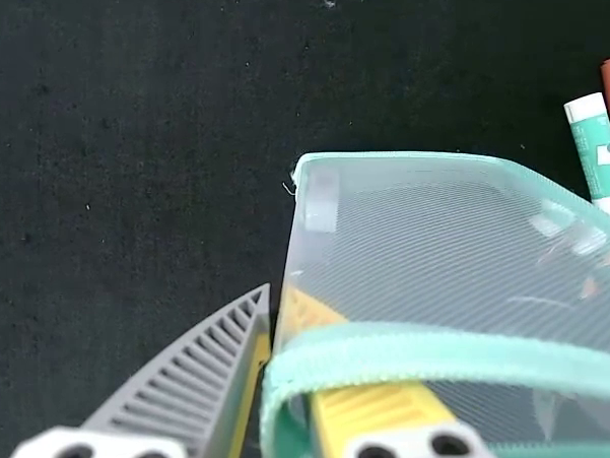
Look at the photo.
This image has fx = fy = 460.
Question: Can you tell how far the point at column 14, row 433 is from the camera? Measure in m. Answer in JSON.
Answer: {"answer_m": 0.27}

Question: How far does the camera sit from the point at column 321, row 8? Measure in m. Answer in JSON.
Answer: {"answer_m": 0.28}

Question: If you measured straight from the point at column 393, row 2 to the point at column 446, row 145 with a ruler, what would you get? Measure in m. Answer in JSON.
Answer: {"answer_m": 0.09}

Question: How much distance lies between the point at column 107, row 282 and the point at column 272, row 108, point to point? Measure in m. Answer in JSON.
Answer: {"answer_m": 0.14}

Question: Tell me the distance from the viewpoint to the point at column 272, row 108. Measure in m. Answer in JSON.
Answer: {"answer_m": 0.28}

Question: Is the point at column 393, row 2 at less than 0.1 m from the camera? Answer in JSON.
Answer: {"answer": false}

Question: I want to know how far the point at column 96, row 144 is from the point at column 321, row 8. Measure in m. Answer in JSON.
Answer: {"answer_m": 0.16}

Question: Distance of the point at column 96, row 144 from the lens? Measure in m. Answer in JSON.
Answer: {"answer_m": 0.27}

